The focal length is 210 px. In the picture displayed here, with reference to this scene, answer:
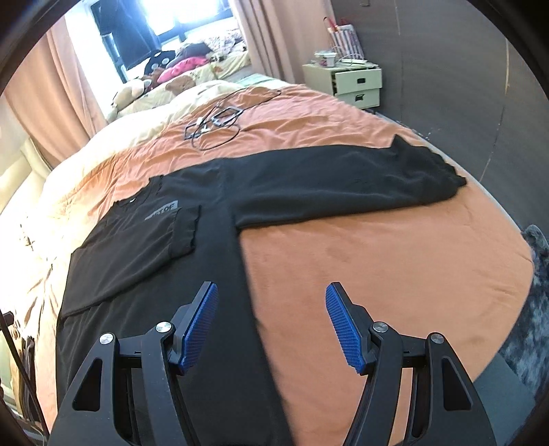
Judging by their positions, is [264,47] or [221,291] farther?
[264,47]

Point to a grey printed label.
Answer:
[163, 210]

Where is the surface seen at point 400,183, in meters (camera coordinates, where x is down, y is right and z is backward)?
(-0.071, 0.215, -0.297)

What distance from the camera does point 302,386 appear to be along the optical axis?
16.4 centimetres

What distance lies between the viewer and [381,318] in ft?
0.62

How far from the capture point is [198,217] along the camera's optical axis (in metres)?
0.37

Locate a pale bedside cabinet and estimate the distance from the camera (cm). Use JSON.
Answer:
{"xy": [357, 84], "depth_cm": 97.8}

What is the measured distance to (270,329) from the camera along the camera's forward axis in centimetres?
21.8

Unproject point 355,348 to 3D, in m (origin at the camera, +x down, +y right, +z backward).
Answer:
(0.047, 0.034, -0.068)

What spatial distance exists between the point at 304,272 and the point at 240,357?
0.424 ft

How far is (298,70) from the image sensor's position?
116.4 cm

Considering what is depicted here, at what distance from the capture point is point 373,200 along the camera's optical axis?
11.44 inches

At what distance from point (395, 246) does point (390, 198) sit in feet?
0.27

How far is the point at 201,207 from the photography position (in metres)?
0.38

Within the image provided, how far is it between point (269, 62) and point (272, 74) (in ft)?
0.30

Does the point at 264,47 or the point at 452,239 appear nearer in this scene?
the point at 452,239

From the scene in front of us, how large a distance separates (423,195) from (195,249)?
37.0cm

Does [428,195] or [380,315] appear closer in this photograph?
[380,315]

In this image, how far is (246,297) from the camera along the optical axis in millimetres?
252
